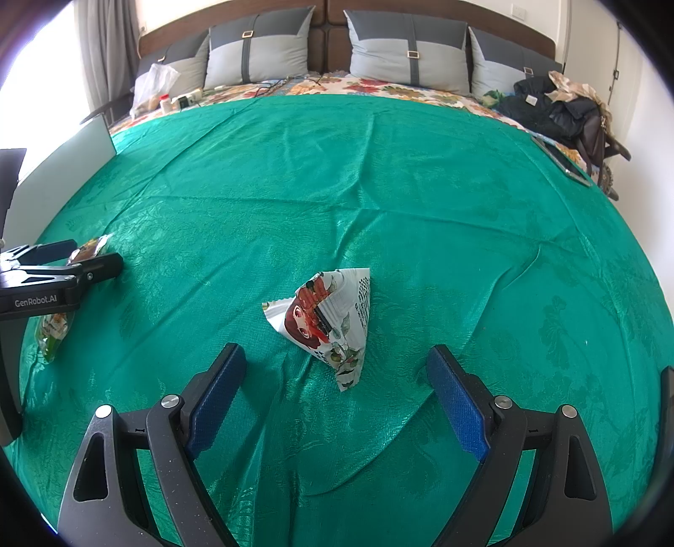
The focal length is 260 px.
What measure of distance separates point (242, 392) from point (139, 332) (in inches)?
3.20

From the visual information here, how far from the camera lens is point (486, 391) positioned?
0.245ft

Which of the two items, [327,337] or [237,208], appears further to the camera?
[237,208]

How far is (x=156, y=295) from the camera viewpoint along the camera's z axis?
141 millimetres

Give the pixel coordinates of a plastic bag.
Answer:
(154, 84)

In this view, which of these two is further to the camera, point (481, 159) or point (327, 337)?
point (481, 159)

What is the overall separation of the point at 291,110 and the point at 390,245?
1.077 feet

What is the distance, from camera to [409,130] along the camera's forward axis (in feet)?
0.969

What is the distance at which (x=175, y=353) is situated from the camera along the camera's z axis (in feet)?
0.389

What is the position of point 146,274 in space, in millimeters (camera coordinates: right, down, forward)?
(-135, -4, 152)

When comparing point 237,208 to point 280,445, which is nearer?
point 280,445

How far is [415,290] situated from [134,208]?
272mm

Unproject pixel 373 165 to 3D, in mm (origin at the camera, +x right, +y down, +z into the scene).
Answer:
(37, -107, 227)

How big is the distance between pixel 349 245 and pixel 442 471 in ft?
0.452

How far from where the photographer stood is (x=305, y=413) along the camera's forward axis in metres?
0.103

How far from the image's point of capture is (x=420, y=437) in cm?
9.5

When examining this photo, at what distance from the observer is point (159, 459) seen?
1.65 inches

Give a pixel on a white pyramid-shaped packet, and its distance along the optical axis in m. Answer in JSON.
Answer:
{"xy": [329, 320], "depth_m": 0.089}

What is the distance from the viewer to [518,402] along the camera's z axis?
0.098 m
